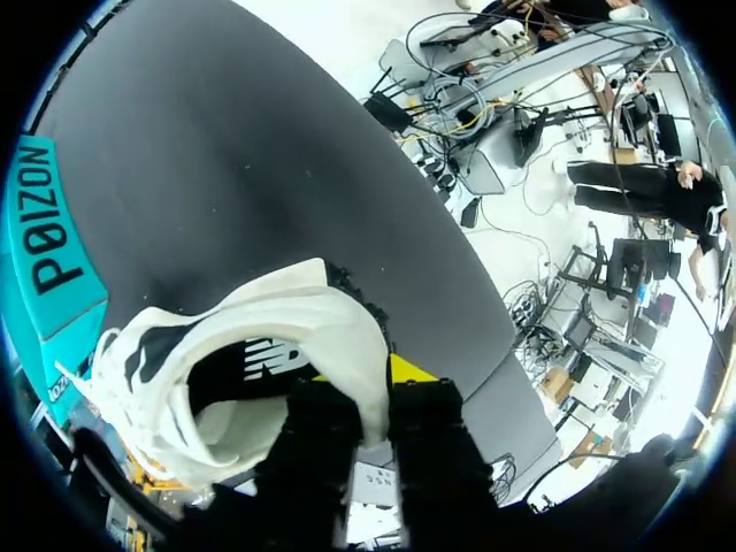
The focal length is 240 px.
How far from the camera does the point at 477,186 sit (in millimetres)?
943

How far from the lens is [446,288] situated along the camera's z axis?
1.041 feet

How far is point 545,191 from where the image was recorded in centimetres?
132.5

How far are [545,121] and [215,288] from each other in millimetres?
1139

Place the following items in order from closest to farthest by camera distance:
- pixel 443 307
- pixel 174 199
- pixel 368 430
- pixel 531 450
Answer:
pixel 368 430 < pixel 174 199 < pixel 443 307 < pixel 531 450

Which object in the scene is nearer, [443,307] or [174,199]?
[174,199]

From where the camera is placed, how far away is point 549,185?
133.0 cm

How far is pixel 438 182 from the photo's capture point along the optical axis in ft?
3.05

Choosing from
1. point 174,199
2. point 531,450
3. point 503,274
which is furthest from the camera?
point 503,274

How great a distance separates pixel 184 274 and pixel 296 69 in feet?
0.89

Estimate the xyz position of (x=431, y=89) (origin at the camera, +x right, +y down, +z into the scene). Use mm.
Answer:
(242, -736, 758)

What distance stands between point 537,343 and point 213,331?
2.00 metres

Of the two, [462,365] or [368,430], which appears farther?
[462,365]

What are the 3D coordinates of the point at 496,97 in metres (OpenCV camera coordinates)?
(0.476, -0.666, 0.659)

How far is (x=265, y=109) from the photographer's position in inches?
8.09

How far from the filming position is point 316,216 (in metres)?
0.25

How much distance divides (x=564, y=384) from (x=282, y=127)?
281.1 centimetres

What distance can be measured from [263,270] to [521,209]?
152.9cm

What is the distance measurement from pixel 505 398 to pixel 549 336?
1383 millimetres

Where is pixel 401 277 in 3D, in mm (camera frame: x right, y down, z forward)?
(37, 8, 295)

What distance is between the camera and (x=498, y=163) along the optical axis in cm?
79.3

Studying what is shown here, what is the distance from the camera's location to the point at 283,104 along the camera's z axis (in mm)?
210
